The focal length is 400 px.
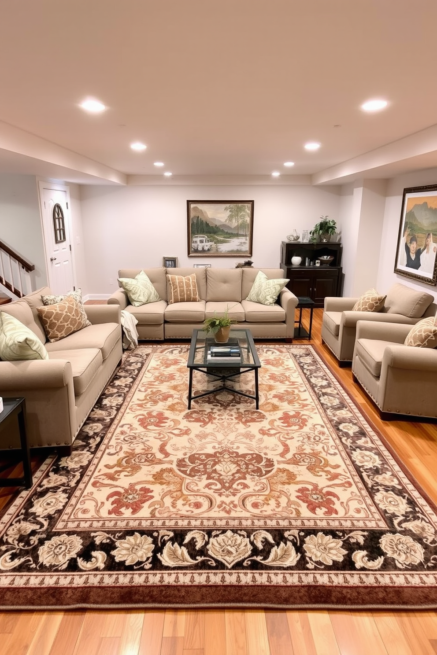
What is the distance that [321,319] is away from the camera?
22.3ft

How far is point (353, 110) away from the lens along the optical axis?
2830mm

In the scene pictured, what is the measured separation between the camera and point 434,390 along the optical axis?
3234 mm

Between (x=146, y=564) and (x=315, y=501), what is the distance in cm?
106

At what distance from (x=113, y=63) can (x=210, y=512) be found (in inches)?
98.1

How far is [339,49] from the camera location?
71.8 inches

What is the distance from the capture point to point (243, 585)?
1867mm

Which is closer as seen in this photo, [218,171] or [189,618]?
[189,618]

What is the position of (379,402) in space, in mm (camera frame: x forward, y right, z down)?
(3436, 1391, 647)

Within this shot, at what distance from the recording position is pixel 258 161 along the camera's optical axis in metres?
5.54

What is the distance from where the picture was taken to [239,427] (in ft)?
10.7

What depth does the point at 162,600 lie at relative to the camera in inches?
70.9

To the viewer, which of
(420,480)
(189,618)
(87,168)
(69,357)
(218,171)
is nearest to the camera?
(189,618)

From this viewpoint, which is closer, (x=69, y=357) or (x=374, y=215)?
(x=69, y=357)

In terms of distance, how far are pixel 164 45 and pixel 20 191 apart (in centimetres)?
483

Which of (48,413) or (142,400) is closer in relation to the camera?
(48,413)

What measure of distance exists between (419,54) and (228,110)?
137 cm

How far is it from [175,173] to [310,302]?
3.59 metres

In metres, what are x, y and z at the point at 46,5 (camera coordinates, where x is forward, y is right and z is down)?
(1.45, -0.63, -1.18)

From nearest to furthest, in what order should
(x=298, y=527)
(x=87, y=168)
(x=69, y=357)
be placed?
(x=298, y=527) < (x=69, y=357) < (x=87, y=168)

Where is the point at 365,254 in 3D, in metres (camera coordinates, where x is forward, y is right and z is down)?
(6.27, 2.33, -1.15)

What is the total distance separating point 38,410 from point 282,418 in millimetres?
1929

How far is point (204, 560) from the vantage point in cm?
200
